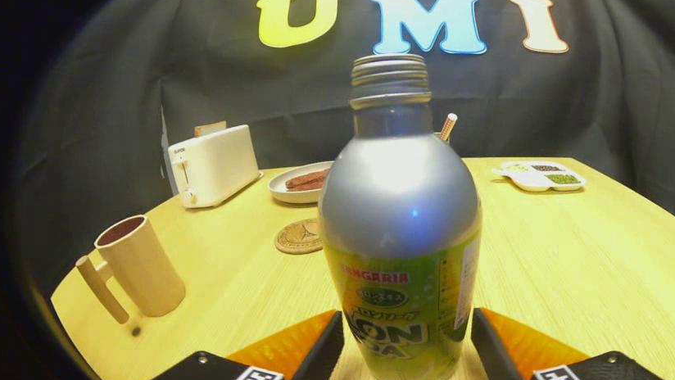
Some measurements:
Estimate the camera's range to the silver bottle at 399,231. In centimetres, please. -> 8.3
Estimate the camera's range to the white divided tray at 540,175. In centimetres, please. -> 39.5
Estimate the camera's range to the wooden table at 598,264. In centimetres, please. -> 17.1
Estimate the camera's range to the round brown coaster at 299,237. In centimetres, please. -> 35.7
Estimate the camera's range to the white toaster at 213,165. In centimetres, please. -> 56.4
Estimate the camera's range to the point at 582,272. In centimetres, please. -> 17.1
